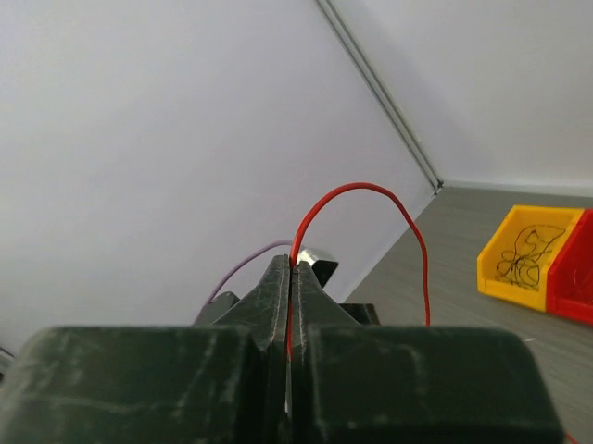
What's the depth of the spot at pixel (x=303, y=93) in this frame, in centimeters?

87.0 centimeters.

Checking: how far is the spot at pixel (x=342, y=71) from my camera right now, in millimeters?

904 millimeters.

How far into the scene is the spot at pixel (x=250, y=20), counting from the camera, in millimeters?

791 millimeters.

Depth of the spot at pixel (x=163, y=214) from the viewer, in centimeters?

77.6 centimeters.

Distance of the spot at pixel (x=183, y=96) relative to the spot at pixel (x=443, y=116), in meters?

0.603 meters.

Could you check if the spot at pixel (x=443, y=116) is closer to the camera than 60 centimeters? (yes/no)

No.

